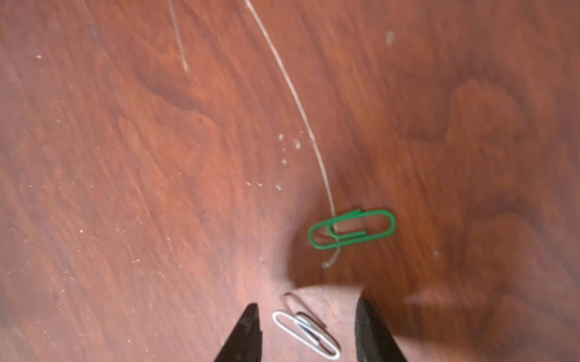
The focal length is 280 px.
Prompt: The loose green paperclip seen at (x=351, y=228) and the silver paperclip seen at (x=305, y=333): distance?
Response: About 47 mm.

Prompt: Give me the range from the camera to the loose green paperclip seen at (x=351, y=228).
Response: About 89 mm.

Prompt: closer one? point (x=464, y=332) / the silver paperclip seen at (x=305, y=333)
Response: Point (x=464, y=332).

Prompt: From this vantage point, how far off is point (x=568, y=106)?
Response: About 57 mm.

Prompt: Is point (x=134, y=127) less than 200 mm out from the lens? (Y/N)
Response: Y.

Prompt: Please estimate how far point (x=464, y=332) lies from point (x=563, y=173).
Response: About 50 mm.

